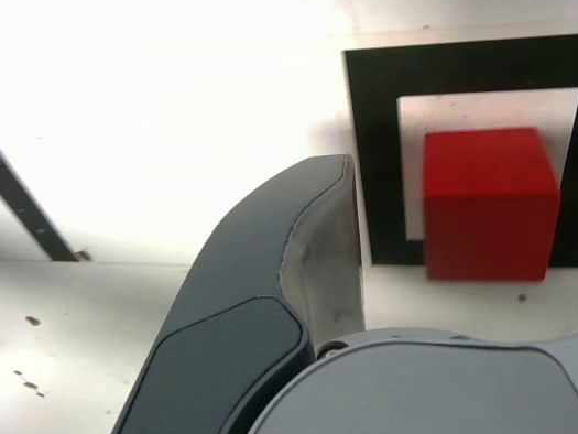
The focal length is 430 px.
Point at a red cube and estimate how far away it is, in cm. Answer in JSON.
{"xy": [490, 186], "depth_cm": 13.2}
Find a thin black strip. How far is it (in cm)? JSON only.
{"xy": [18, 198], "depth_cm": 21.9}
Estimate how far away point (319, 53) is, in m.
0.149
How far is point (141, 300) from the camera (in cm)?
26.1
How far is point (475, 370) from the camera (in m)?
0.057
